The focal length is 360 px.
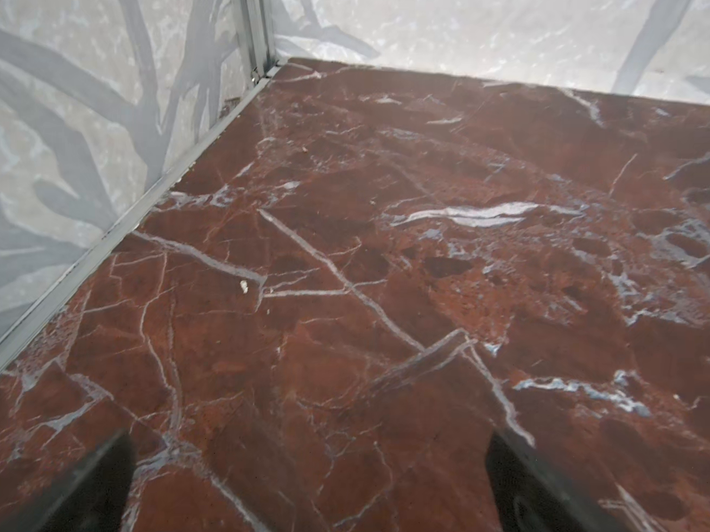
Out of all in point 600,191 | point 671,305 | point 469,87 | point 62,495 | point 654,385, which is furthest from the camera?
point 469,87

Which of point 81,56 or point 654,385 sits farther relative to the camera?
point 81,56

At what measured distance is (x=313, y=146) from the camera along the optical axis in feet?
0.977

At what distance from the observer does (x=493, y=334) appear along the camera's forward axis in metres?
0.201

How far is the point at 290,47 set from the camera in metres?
0.434

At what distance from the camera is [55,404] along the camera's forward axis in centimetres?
16.5

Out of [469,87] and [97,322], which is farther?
[469,87]

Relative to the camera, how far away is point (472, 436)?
170 mm

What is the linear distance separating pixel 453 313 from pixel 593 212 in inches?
4.99

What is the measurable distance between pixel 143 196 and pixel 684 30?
502 millimetres

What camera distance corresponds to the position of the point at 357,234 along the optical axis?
0.787 ft

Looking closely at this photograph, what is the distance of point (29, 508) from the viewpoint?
0.205 feet

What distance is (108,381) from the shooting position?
174mm

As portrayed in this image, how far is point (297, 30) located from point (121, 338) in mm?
384

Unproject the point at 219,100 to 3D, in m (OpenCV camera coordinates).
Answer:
(-0.160, -0.182, 0.404)

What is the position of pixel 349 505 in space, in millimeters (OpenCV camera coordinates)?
(-4, 89, 151)

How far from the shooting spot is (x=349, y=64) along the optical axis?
1.267ft

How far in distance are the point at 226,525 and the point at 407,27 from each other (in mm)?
429

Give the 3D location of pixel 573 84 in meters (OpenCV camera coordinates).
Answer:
(0.215, -0.172, 0.389)

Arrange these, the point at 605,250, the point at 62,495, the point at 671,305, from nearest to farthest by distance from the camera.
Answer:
the point at 62,495, the point at 671,305, the point at 605,250

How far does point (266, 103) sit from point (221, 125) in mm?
48

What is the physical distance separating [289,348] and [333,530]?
0.246ft
